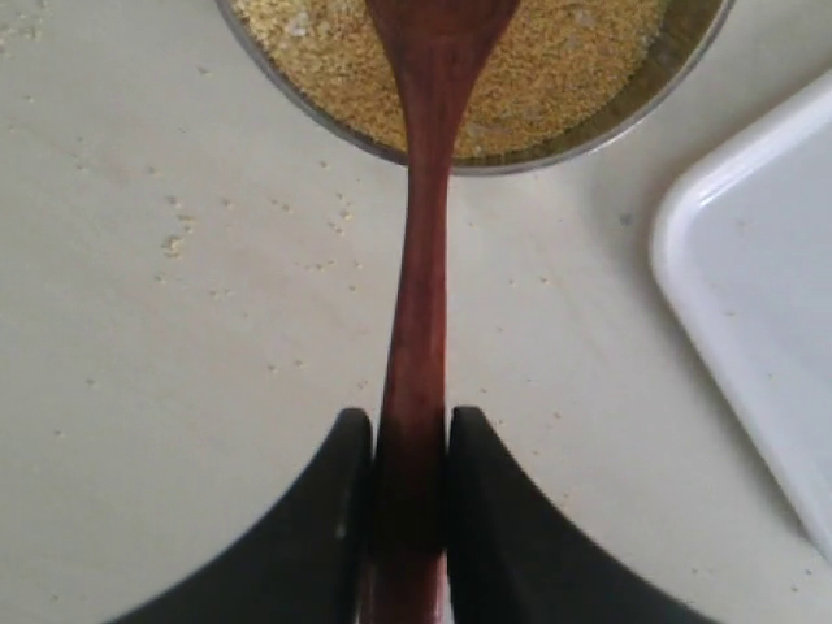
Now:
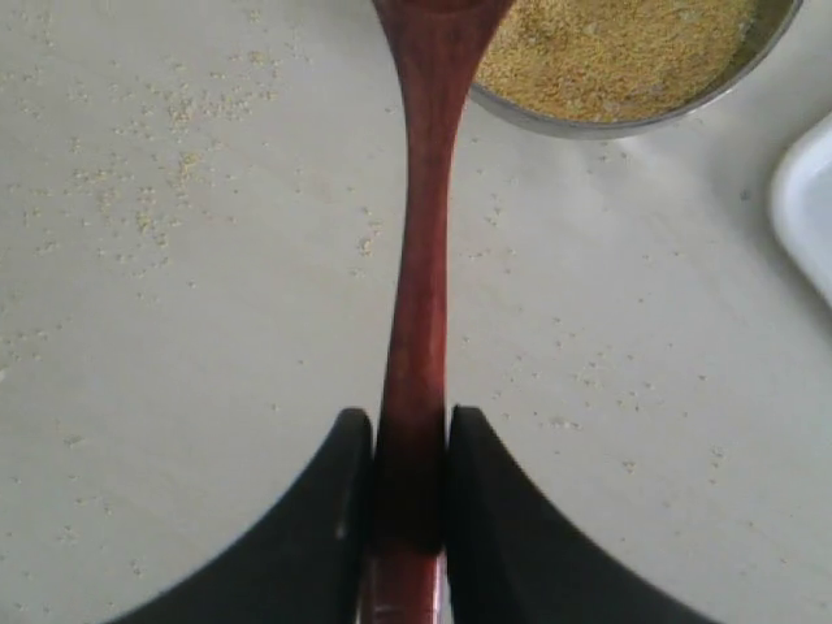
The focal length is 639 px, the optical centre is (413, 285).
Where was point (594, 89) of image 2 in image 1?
hidden
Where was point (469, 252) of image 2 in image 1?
[306, 263]
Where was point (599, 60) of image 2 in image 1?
hidden
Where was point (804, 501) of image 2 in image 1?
[638, 538]
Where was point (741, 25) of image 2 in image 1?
[644, 38]
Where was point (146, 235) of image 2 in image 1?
out of view
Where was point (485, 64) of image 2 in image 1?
[316, 53]
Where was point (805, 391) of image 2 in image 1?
[655, 432]
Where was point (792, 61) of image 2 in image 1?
[703, 63]
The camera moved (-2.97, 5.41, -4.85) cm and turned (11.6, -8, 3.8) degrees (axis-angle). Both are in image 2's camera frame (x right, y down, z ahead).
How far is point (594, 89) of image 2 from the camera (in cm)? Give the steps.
Match in image 1: hidden, so can't triangulate
Estimated depth ≈ 22.8 cm
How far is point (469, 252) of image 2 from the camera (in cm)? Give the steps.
Match in image 1: (306, 263)
Lens distortion: small
Corrected for the turn = (306, 263) rotated by (-11.6, 8, -3.8) degrees = (399, 397)
Disparity in y = 397 − 252 = 145 px
Pixels from centre = 397 − 285 = 112 px
Depth = (focal length × move down − pixels from centre × move ahead) / disparity = (639 × 5.41 − 112 × (-4.85)) / 145 = (3456.99 − (-543.2)) / 145 = 4000.19 / 145 = 27.6 cm
